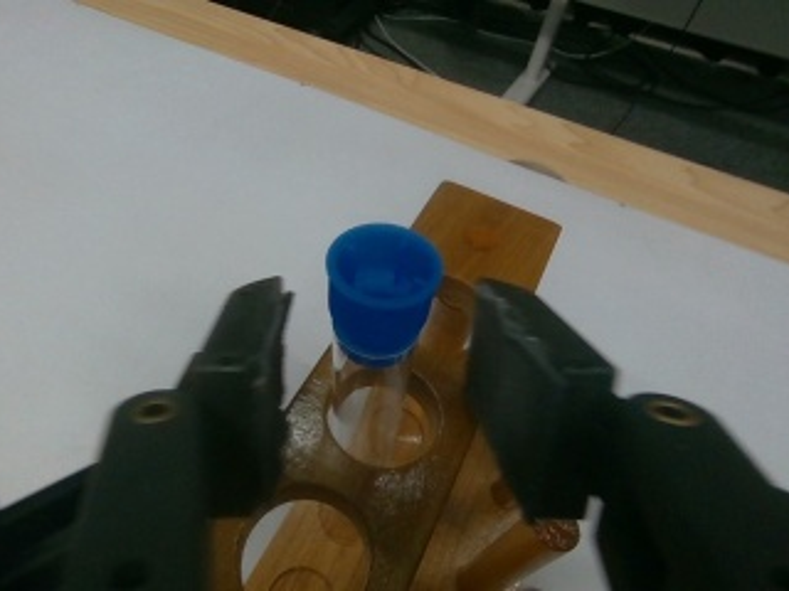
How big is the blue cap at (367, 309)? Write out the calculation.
Physical span ≈ 1.8 cm
Edge pixels: (350, 356), (399, 226)
Apparent span = √((399 - 350)² + (356 - 226)²) = 139 px
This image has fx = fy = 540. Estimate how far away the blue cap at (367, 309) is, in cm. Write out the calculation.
Depth = focal length · physical span / apparent span = 540 · 1.8 / 139 = 7.0 cm
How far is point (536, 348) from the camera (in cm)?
7.4
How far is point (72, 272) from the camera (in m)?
0.234
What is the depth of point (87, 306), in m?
0.222
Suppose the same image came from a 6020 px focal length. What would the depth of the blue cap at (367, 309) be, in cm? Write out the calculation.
Depth = focal length · physical span / apparent span = 6020 · 1.8 / 139 = 78.0 cm
